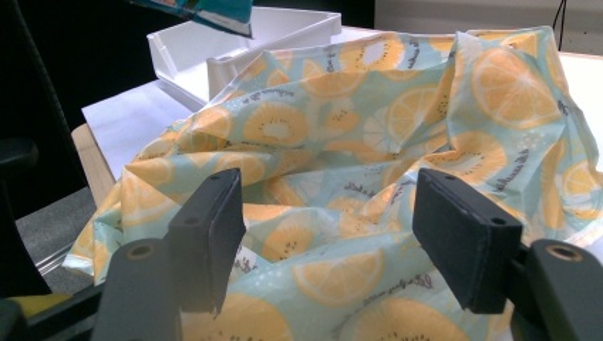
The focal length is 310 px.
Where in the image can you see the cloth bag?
(397, 134)

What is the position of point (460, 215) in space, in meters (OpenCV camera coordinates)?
(0.039, 0.011, 0.076)

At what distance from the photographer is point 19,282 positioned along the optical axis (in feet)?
1.403

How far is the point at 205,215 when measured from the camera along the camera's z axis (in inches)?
2.88

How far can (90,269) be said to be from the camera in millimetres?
190

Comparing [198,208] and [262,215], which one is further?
[262,215]

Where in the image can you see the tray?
[235, 40]

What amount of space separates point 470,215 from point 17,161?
46.6 cm

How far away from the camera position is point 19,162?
357mm

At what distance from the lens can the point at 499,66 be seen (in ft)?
0.605

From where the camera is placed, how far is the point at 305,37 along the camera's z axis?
0.399 meters

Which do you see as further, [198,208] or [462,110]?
[462,110]

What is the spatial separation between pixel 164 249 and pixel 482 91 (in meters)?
0.187

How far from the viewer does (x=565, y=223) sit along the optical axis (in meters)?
0.174

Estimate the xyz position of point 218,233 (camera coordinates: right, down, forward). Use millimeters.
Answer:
(-20, 16, 76)

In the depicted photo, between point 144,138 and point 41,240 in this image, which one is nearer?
point 144,138

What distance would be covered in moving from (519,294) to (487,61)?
0.164m

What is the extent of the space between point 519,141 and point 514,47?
0.074 meters

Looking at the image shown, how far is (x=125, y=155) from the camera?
37.4cm
